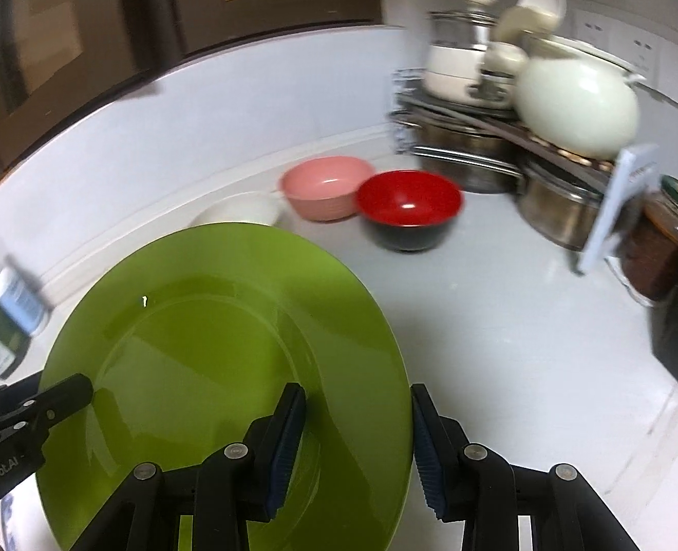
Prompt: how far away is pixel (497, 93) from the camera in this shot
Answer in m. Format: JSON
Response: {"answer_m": 0.327}

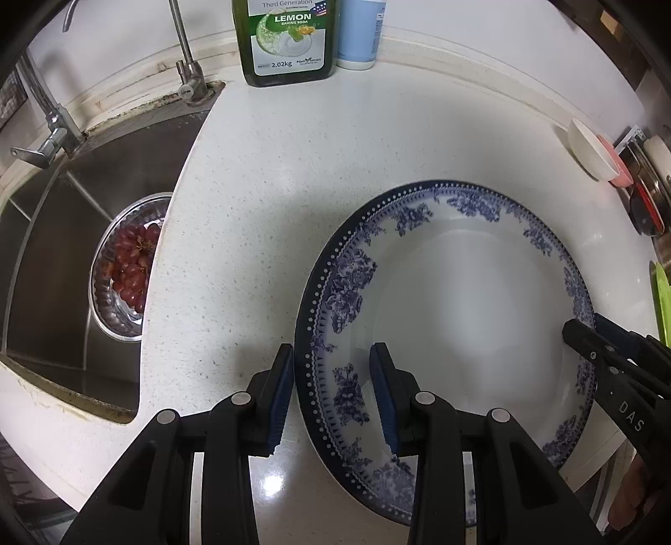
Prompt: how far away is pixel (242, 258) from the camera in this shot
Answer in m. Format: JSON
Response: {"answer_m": 0.147}

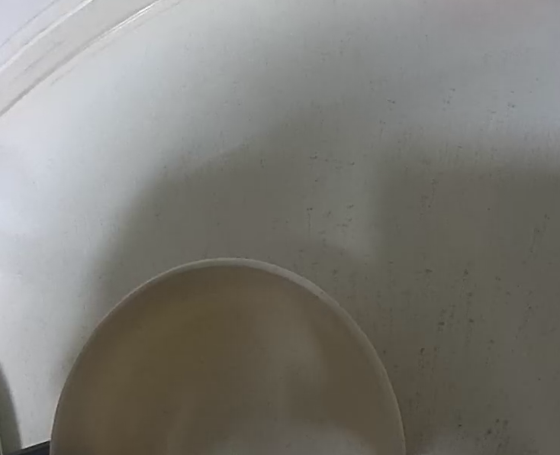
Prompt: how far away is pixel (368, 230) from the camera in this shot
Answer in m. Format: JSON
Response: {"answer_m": 0.198}

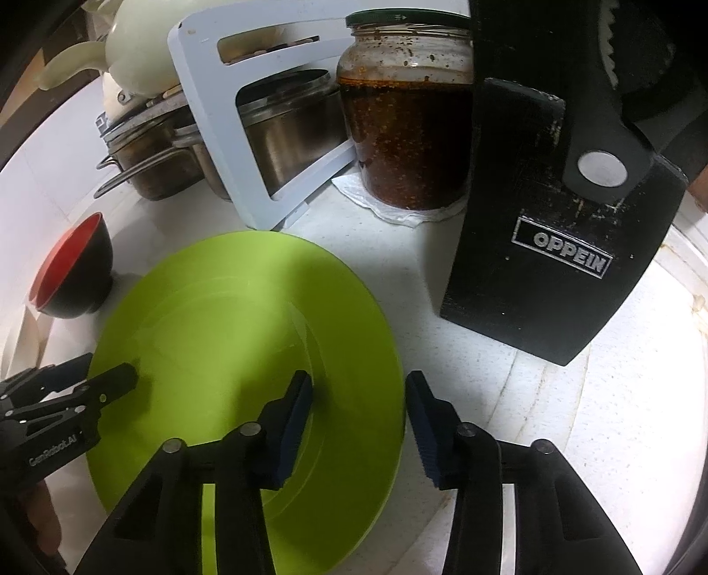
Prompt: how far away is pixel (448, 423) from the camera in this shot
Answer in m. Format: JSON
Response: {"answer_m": 0.081}

